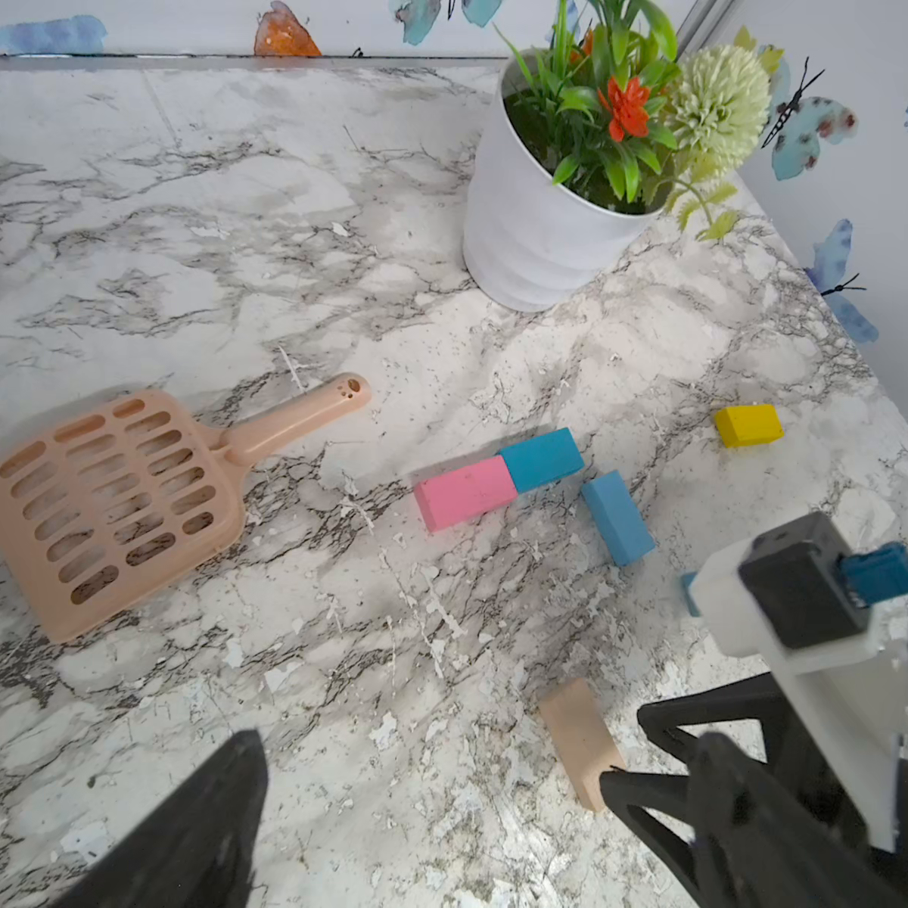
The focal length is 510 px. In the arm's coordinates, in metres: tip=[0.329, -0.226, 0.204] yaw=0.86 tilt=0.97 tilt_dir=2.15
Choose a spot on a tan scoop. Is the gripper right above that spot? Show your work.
Tan scoop: at (119, 503)
Where the gripper would land: (333, 734)
Gap right in the image ≈ -0.112 m
Gap up in the image ≈ 0.091 m
Image right, in the arm's axes = (cos(yaw), sin(yaw)) = (cos(0.86), sin(0.86)) = (0.652, 0.758)
Image up, in the arm's axes = (-sin(yaw), cos(yaw)) = (-0.758, 0.652)
Move = gap right × image right + gap up × image up = -0.112 × (0.652, 0.758) + 0.091 × (-0.758, 0.652) = (-0.142, -0.026) m
New position = tip + move = (0.329, -0.226) + (-0.142, -0.026) = (0.187, -0.252) m
Length of the move = √((-0.142)² + (-0.026)²) = 0.144 m
Lined up (within 0.02 m)? 0.144 ≥ 0.02, so no
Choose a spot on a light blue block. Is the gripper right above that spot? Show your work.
Light blue block: at (617, 518)
Where the gripper would land: (333, 734)
Gap right in the image ≈ 0.174 m
Gap up in the image ≈ 0.122 m
Image right, in the arm's axes = (cos(yaw), sin(yaw)) = (cos(0.86), sin(0.86)) = (0.652, 0.758)
Image up, in the arm's axes = (-sin(yaw), cos(yaw)) = (-0.758, 0.652)
Move = gap right × image right + gap up × image up = 0.174 × (0.652, 0.758) + 0.122 × (-0.758, 0.652) = (0.021, 0.211) m
New position = tip + move = (0.329, -0.226) + (0.021, 0.211) = (0.350, -0.015) m
Length of the move = √(0.021² + 0.211²) = 0.212 m
Lined up (within 0.02 m)? 0.212 ≥ 0.02, so no
